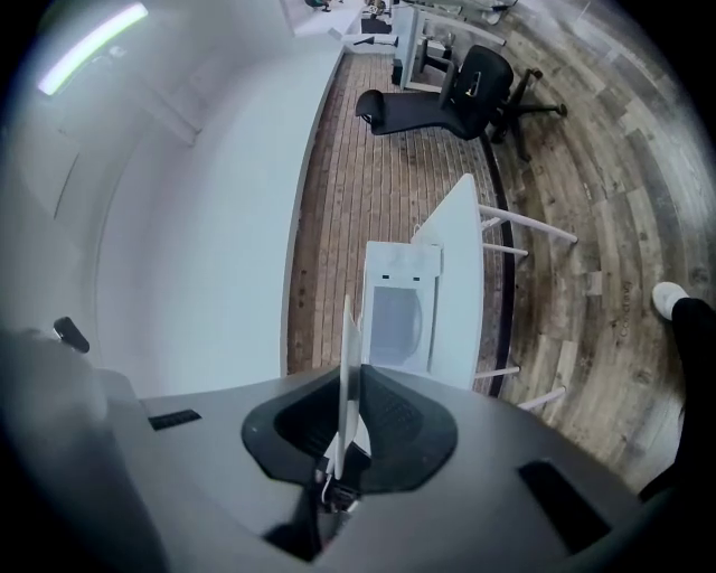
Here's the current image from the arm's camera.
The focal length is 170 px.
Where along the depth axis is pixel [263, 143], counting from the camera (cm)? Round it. The camera is 90 centimeters from pixel [263, 143].
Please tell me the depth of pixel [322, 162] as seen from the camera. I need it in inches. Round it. Approximately 40 inches.
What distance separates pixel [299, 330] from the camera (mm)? About 976 millimeters.
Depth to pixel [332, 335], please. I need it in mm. 965 millimeters.
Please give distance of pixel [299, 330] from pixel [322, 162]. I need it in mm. They're about 1129 millimeters apart.
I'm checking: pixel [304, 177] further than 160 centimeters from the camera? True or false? false
